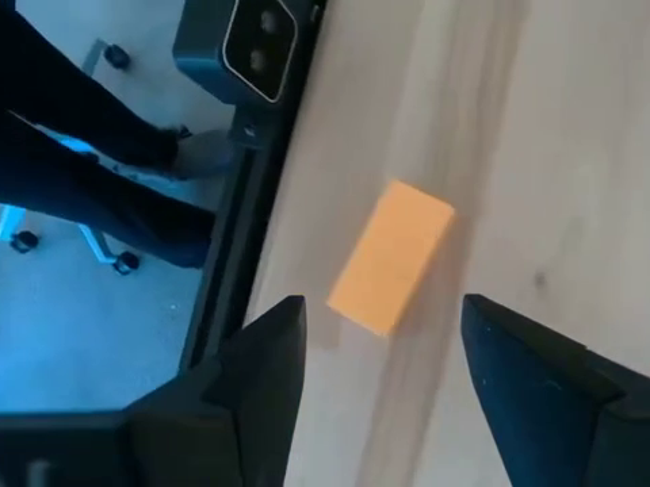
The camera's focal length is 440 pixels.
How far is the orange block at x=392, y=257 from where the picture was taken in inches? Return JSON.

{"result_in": 7.4}

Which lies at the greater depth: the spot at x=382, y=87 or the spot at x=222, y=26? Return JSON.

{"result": "spot at x=382, y=87"}

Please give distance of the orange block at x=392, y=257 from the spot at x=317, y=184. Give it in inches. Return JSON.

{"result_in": 2.3}

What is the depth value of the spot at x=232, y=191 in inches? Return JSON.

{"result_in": 9.1}

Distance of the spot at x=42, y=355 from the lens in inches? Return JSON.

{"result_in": 57.9}

